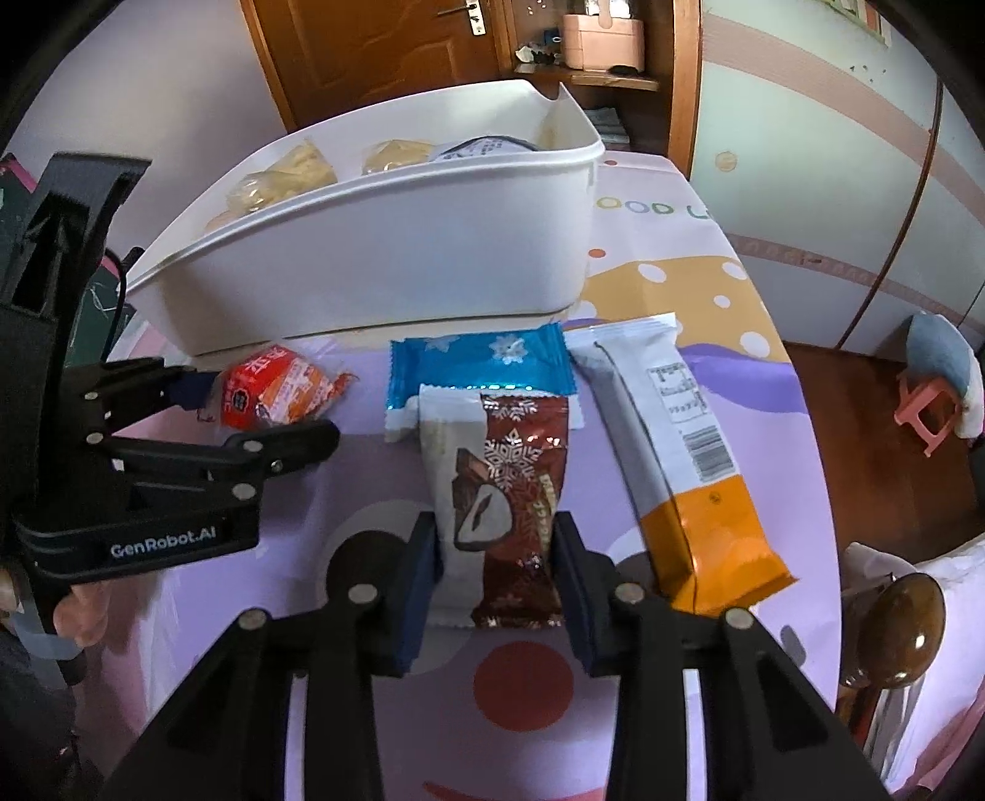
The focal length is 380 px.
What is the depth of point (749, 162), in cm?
50.8
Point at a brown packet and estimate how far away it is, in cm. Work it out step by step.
Pixel: (494, 455)
Opposite edges: (435, 506), (555, 510)
Size in pixels = √((555 - 435)² + (510 - 506)²) = 120 px
True size ≈ 3.7 cm
Depth = focal length × true size / size in pixels = 380 × 3.7 / 120 = 11.7 cm
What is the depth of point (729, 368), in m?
0.152
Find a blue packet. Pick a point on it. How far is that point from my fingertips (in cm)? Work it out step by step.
Where the fingertips would meet: pixel (497, 528), depth ≈ 12.9 cm
Blue packet: pixel (528, 363), depth ≈ 14.5 cm
Forward = object depth - fingertip depth = 14.5 - 12.9 = 1.6 cm
Right of the fingertips ≈ 1.2 cm
Down from the fingertips ≈ -6.0 cm
Straight-line distance = √(forward² + right² + down²) = √(1.6² + 1.2² + (-6.0)²) = 6.3 cm
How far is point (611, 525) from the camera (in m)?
0.126
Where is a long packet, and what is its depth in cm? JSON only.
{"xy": [713, 557], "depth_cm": 9.6}
